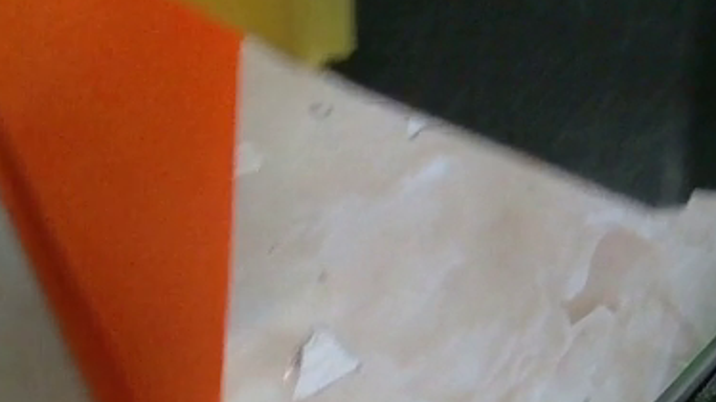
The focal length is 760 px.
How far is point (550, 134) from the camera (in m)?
0.068
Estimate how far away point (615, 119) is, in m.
0.067
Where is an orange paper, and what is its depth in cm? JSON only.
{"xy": [94, 87], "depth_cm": 8.9}
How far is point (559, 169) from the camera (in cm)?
7.0
